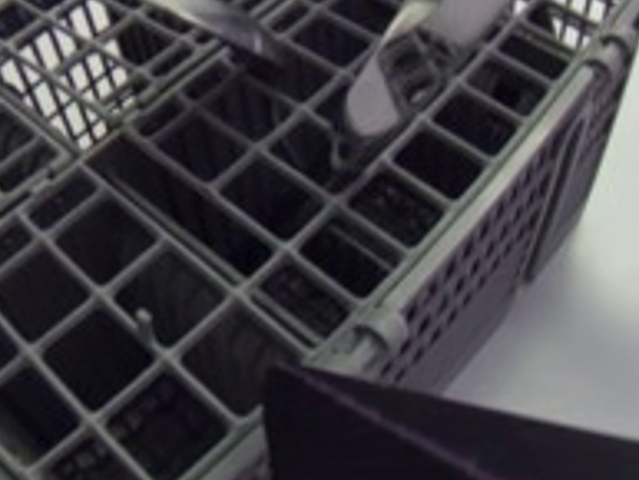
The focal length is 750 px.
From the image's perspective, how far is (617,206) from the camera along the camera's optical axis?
0.959ft

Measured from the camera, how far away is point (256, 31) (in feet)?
0.599

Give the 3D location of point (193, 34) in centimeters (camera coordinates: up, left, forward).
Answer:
(5.2, 3.1, 18.5)

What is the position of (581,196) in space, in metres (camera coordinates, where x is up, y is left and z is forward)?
(0.013, -0.094, 0.257)

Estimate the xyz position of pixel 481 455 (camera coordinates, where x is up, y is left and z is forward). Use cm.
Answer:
(-1.8, -1.4, 6.0)

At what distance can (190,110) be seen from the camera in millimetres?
177

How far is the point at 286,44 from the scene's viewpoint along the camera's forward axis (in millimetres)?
185

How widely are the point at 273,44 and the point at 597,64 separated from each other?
8.5cm

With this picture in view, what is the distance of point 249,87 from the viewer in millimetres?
183

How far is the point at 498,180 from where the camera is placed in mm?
165

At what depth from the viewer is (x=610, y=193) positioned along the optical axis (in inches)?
11.67

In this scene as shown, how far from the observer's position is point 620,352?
257 millimetres

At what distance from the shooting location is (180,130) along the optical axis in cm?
17.6

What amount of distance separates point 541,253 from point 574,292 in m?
0.035
